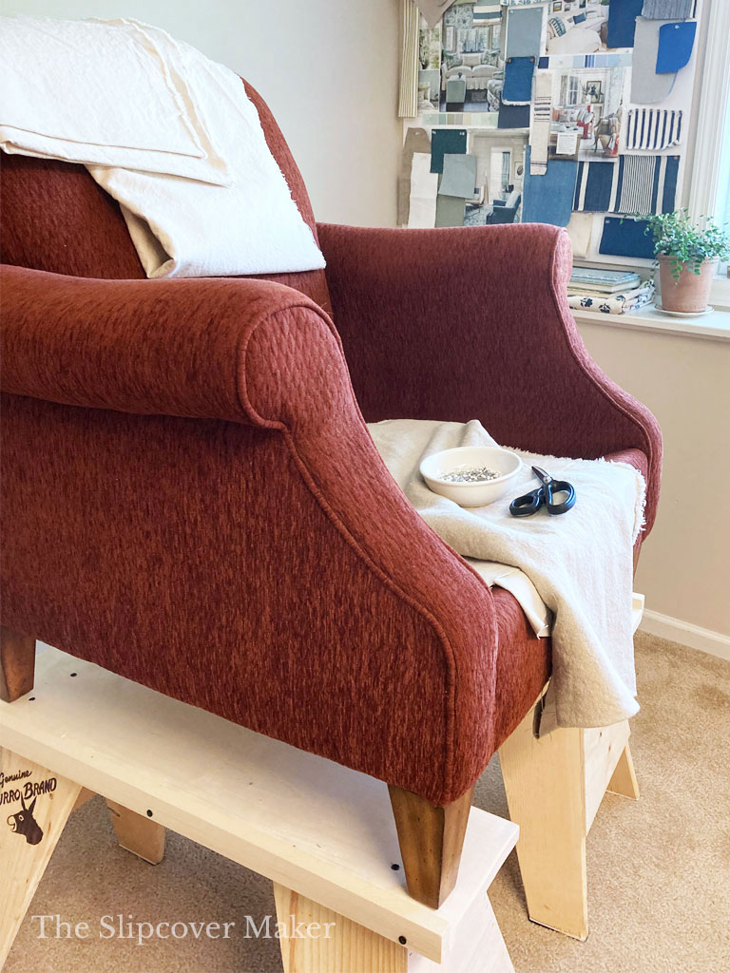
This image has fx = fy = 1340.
Q: Okay, and how long is the small white ceramic bowl?
a. 0.03 meters b. 0.14 meters c. 0.07 meters
A: b
Q: Teleop here, how wide is the scissors so I can set the jaws?
a. 0.03 meters b. 0.07 meters
A: b
Q: Compare the terracotta flower pot with the scissors: which one is closer to the camera?
a. the scissors b. the terracotta flower pot
A: a
